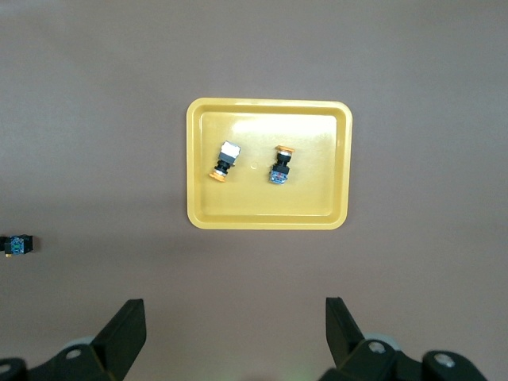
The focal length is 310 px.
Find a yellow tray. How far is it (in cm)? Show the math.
Pixel: (311, 202)
Endpoints: (187, 163), (349, 163)
Apparent span = 349 - 187 = 162 px
Physical span ≈ 33.3 cm
Distance = focal length · physical span / apparent span = 310 · 33.3 / 162 = 63.7 cm
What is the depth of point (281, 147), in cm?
63.4
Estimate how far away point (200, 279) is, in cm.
67.7
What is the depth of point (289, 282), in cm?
68.6
